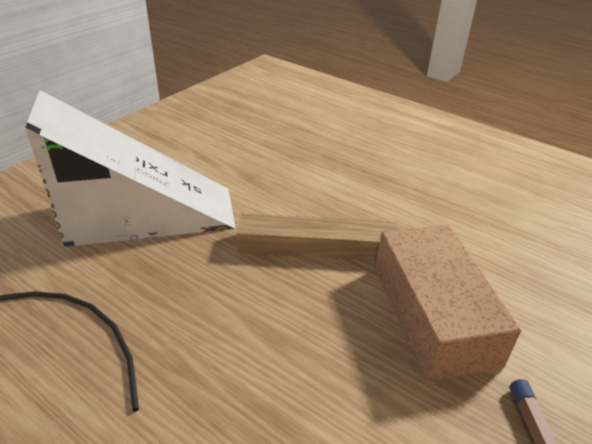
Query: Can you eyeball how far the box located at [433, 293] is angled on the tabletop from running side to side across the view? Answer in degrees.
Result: 78
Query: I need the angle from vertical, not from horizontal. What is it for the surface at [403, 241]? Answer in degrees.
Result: 90
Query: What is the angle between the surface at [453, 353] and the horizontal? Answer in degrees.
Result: 90
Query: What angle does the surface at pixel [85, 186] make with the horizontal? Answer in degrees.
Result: 90
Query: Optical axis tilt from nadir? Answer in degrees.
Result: 51
